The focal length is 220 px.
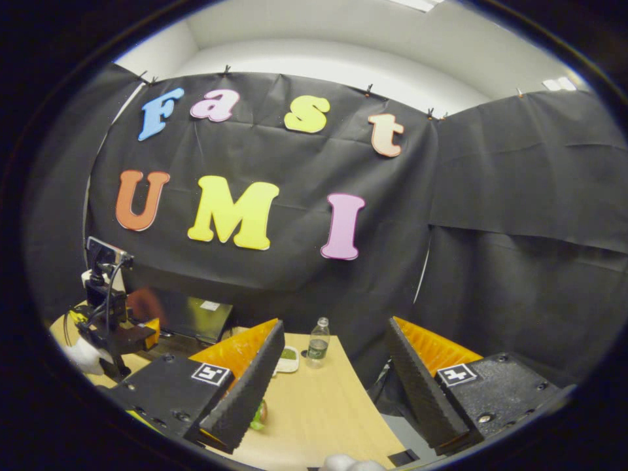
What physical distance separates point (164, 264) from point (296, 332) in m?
0.660

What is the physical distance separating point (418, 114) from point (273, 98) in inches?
32.69

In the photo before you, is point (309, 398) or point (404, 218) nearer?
point (309, 398)

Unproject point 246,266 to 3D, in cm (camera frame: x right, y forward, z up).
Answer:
(-27.9, 82.7, -14.2)

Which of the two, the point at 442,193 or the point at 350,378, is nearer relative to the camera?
the point at 350,378

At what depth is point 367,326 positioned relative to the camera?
0.895 meters

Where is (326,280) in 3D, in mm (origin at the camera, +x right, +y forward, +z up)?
(52, 870, -217)

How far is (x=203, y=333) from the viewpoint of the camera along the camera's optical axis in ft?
1.311

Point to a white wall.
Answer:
(327, 65)

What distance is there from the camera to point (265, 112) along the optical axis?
836 mm

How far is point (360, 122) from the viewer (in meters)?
0.898

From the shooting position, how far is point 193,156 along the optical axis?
757 mm

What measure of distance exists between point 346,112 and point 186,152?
0.802 metres

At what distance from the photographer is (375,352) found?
2.977 ft

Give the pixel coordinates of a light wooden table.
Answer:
(313, 406)

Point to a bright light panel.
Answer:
(553,84)

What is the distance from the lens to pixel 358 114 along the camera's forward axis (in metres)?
0.907

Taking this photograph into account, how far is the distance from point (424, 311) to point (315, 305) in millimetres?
498

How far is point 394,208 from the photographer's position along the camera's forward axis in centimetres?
91.9

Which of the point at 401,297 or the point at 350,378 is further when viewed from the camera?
the point at 401,297
